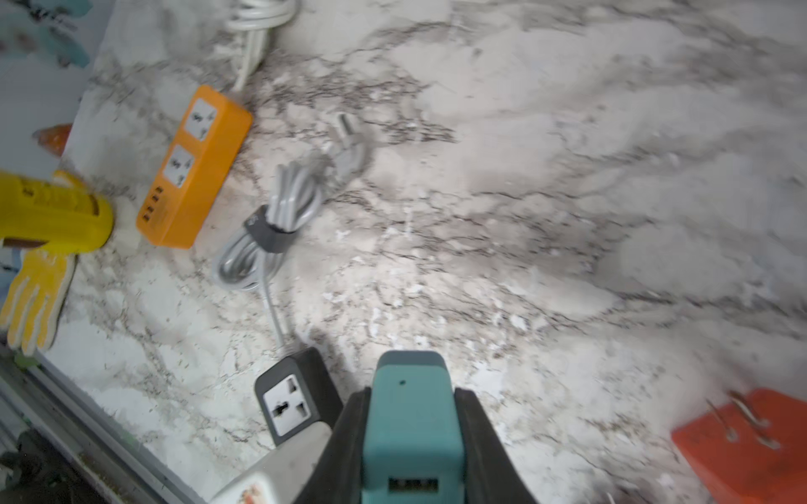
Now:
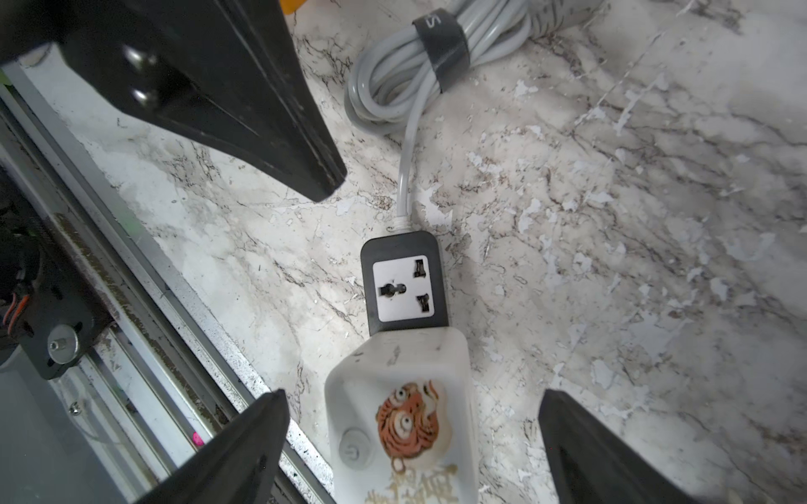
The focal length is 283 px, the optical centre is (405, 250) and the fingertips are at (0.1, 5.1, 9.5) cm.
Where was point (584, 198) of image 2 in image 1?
[404, 293]
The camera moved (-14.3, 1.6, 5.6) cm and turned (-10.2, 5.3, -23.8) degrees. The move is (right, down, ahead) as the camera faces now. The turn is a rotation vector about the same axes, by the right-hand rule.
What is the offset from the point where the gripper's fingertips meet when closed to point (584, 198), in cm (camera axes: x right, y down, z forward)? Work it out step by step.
In image 1: (404, 293)
Lens distortion: small
Corrected for the turn = (404, 293) rotated by (10.2, -5.3, 23.8) degrees = (372, 234)
Disparity in x = 372 - 584 = -212 px
Pixels from centre = 372 - 405 = -33 px
Depth = (focal length · move right - pixels from centre · move ahead) / disparity = (283 · (-14.3) - (-33) · 5.6) / (-212) = (-4046.9 - (-184.8)) / (-212) = -3862.1 / (-212) = 18.2 cm
Right of the camera ≈ 11.5 cm
Down from the camera ≈ -3.1 cm
Offset = (right, down, depth) - fingertips = (11.5, -3.1, 18.2) - (0.1, 5.1, 9.5) = (11.4, -8.2, 8.7) cm
Between the fingers? no
